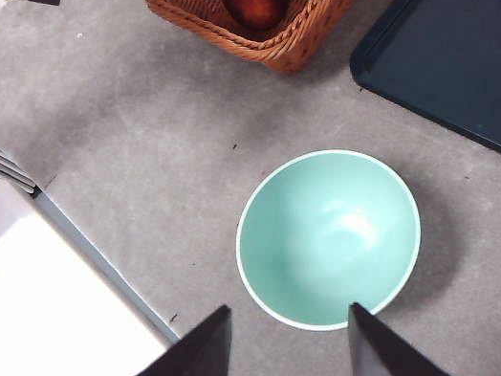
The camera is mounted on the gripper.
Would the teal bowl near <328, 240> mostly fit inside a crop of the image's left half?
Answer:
No.
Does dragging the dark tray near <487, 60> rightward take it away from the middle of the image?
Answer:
Yes.
